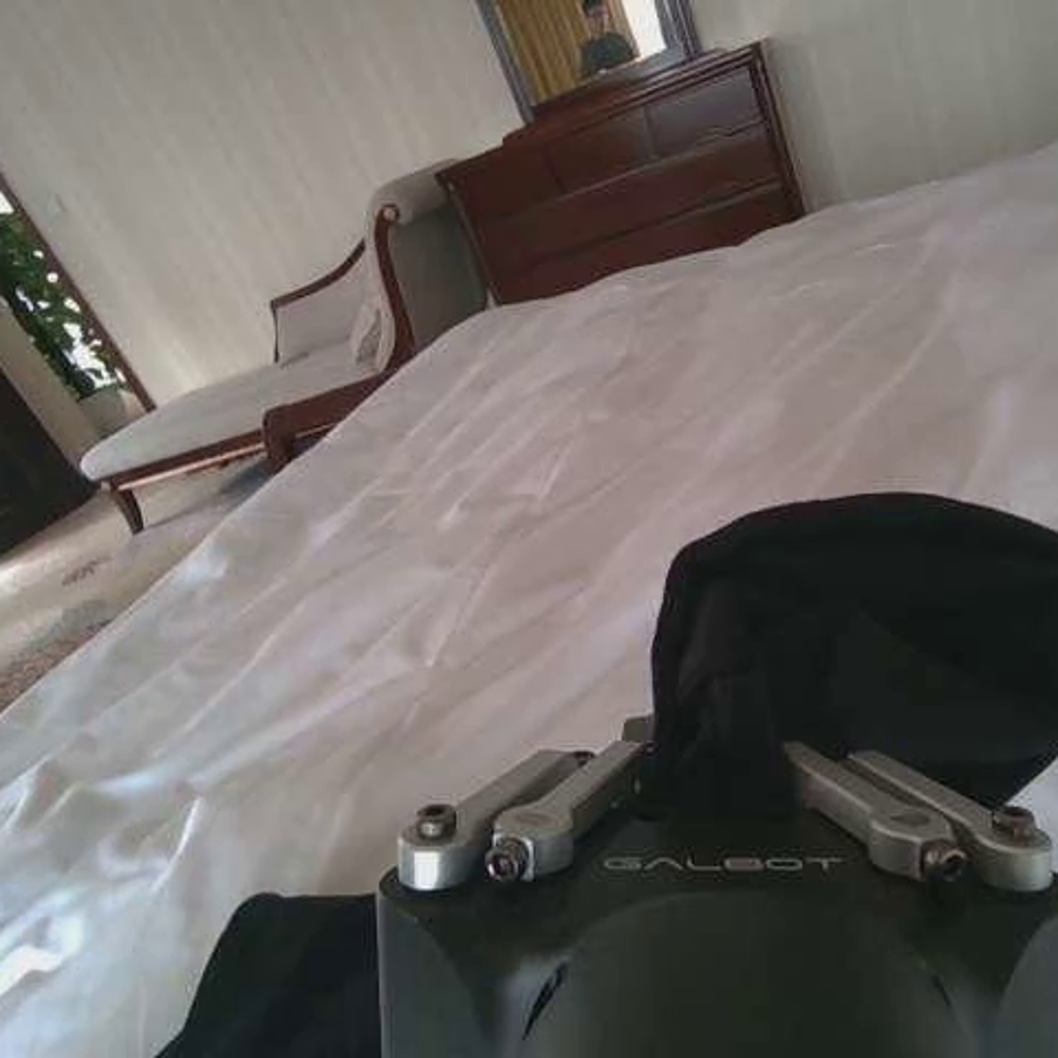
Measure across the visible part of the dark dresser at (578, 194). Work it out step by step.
Physical size ≈ 112.7 cm
Opposite edges: (467, 230), (782, 129)
Apparent size = √((782 - 467)² + (230 - 129)²) = 331 px
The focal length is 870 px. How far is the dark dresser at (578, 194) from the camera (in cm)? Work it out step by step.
Distance from the camera = focal length · physical size / apparent size = 870 · 112.7 / 331 = 296.2 cm
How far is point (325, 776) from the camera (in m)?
0.519
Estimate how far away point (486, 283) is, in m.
3.440
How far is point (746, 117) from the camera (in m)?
2.705
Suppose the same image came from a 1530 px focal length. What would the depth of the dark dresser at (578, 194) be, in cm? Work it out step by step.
Distance from the camera = focal length · physical size / apparent size = 1530 · 112.7 / 331 = 520.9 cm
